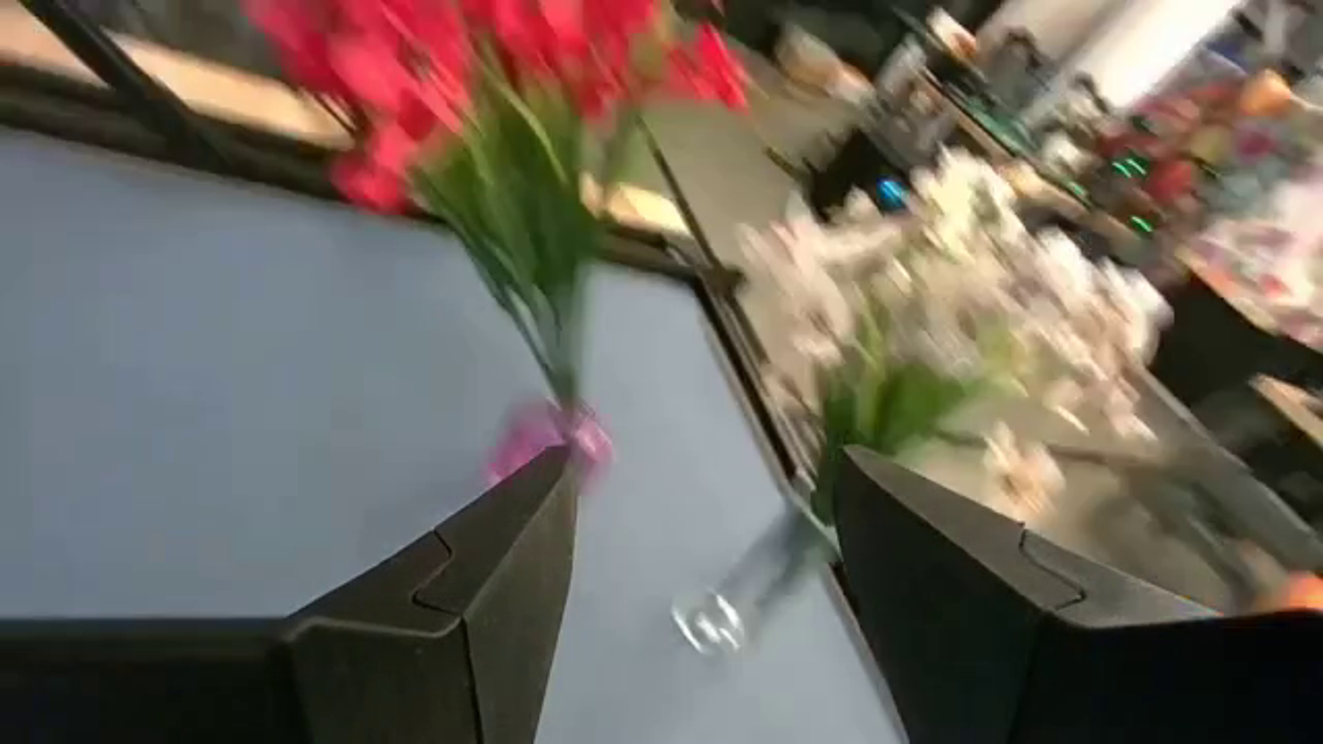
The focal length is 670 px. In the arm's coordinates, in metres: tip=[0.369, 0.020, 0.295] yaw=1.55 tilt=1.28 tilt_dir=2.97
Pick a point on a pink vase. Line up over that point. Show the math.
Pink vase: pixel (526, 430)
Spot straight below the gripper: below the picture
Offset right in the picture ≈ 0.013 m
Offset up in the picture ≈ 0.241 m
Picture right, in the arm's axes = (cos(yaw), sin(yaw)) = (cos(1.55), sin(1.55)) = (0.021, 1.000)
Picture up, in the arm's axes = (-sin(yaw), cos(yaw)) = (-1.000, 0.021)
Move = offset right × picture right + offset up × picture up = 0.013 × (0.021, 1.000) + 0.241 × (-1.000, 0.021) = (-0.241, 0.018) m
New position = tip + move = (0.369, 0.020) + (-0.241, 0.018) = (0.128, 0.038) m
Length of the move = √((-0.241)² + 0.018²) = 0.242 m
Lined up before moving (within 0.02 m)? 0.242 ≥ 0.02, so no
